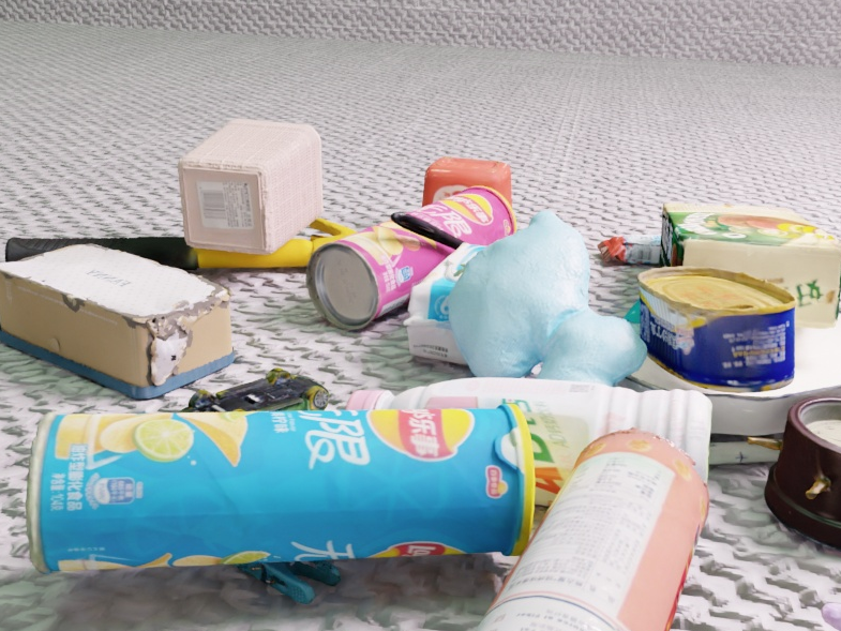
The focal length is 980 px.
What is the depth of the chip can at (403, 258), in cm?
81.8
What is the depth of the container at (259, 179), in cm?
83.4
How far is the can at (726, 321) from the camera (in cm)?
60.0
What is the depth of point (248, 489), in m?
0.410
